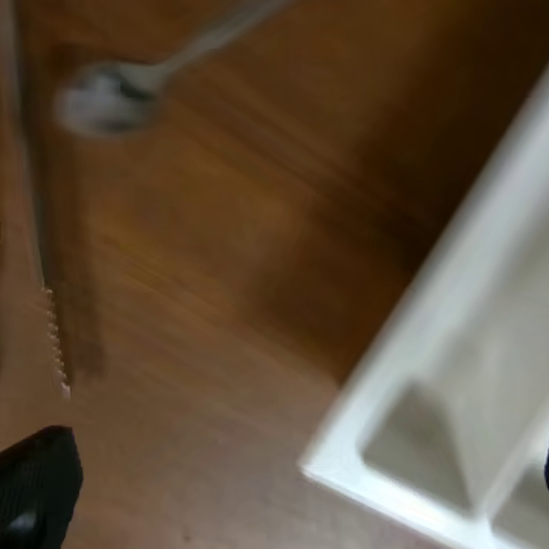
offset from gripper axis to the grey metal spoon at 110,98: 8.1cm left and 5.0cm up
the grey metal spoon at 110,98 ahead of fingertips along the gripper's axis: 13.4cm
